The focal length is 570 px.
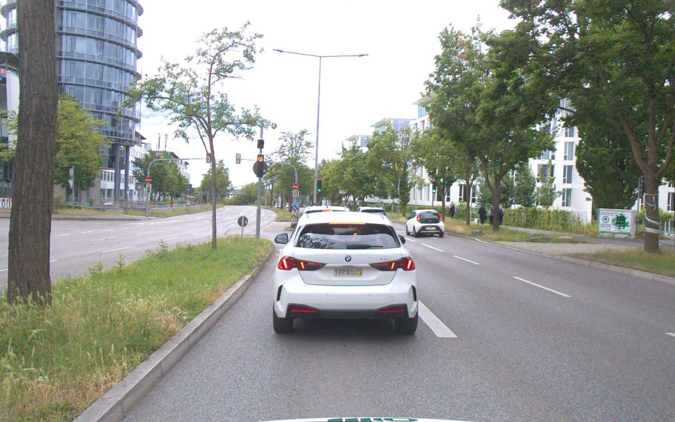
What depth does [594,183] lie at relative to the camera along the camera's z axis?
3332cm

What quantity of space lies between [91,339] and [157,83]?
1157 cm

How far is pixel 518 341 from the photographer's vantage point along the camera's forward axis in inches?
270

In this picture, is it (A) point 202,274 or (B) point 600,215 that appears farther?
(B) point 600,215

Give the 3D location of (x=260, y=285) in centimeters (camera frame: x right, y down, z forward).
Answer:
(-167, 149, 1148)

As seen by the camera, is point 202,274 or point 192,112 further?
point 192,112

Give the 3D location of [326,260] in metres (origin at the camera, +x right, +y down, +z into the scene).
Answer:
(-0.19, 0.57, 6.44)

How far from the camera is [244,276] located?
37.5 feet

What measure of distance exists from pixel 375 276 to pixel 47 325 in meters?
3.37

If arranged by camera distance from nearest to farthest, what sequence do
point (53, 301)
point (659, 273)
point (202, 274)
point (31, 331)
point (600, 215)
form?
1. point (31, 331)
2. point (53, 301)
3. point (202, 274)
4. point (659, 273)
5. point (600, 215)

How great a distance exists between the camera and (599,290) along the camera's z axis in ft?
36.8

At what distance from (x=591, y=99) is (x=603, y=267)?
21.4 ft

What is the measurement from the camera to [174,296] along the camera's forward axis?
298 inches

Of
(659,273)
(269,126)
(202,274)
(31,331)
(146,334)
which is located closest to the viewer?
(31,331)

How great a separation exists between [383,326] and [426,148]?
32.6 meters

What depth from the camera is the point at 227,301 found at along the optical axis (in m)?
8.52

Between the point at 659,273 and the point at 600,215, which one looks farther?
the point at 600,215

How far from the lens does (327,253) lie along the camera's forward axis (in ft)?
21.2

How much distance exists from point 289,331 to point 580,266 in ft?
39.2

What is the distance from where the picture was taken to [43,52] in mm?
6185

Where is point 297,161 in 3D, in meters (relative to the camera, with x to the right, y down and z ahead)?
(-5.21, -4.98, 65.16)

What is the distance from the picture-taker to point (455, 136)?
1275 inches

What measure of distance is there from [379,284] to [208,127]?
10.3 metres
